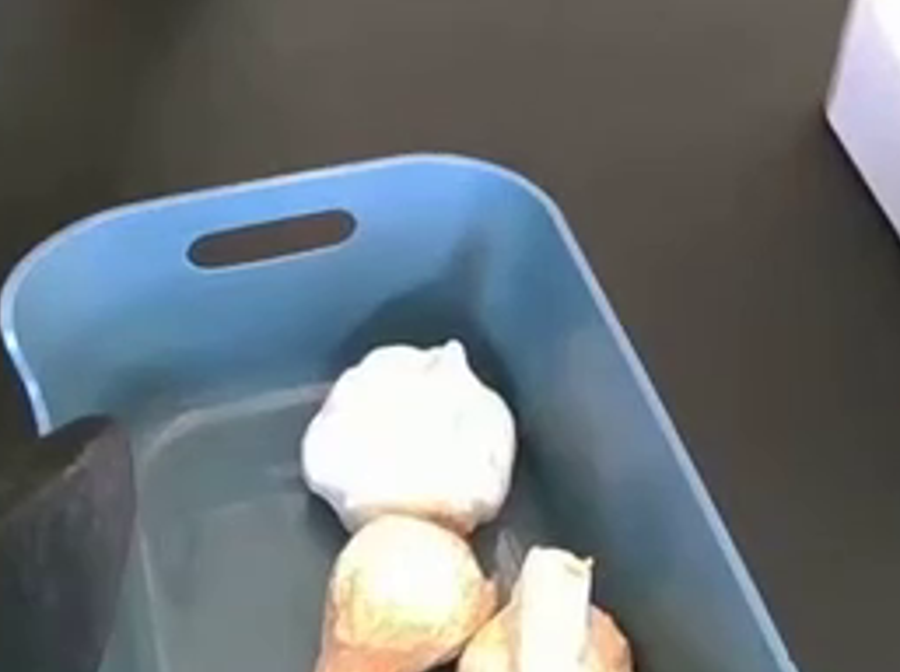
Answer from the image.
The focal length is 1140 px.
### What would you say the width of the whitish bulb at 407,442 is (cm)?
About 5.6 centimeters.

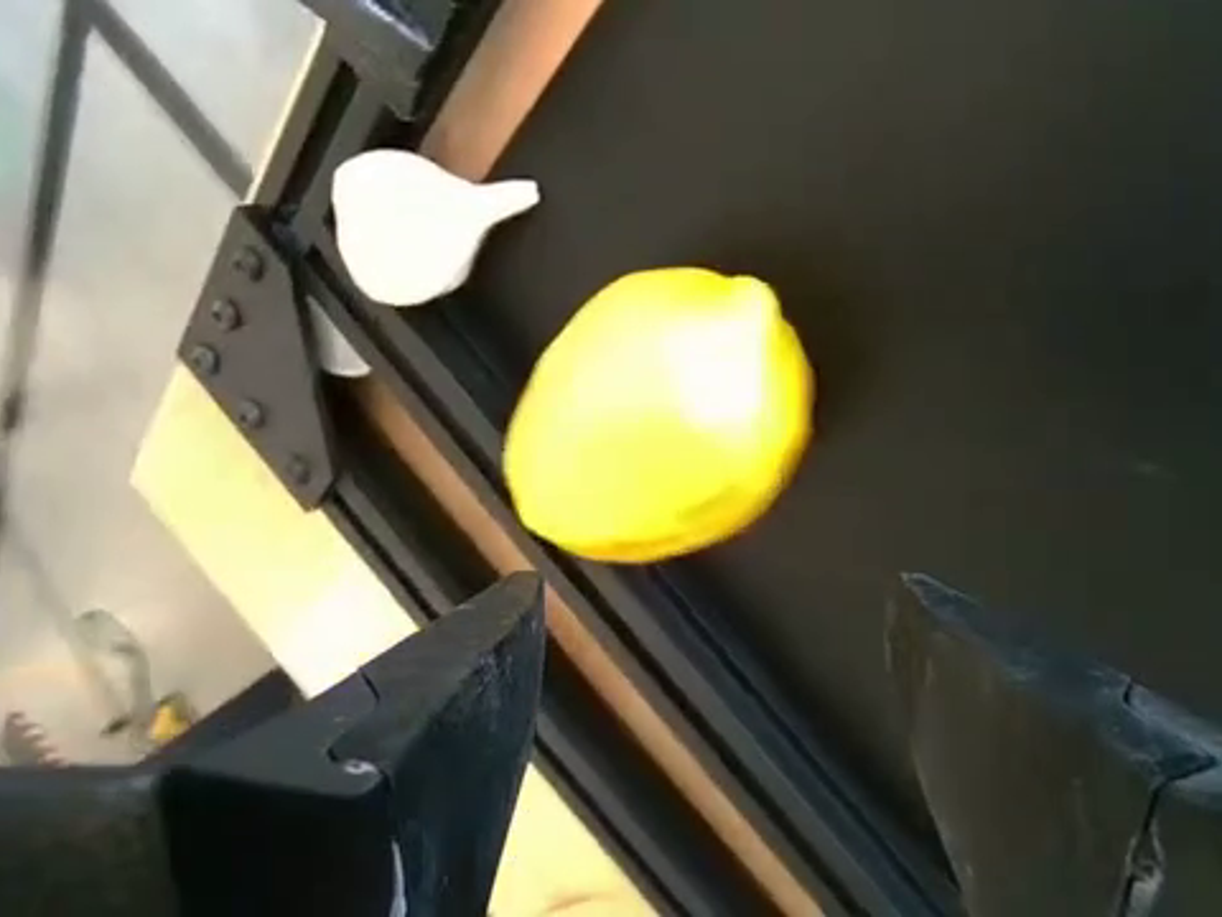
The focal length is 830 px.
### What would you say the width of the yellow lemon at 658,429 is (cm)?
About 5.6 centimeters.

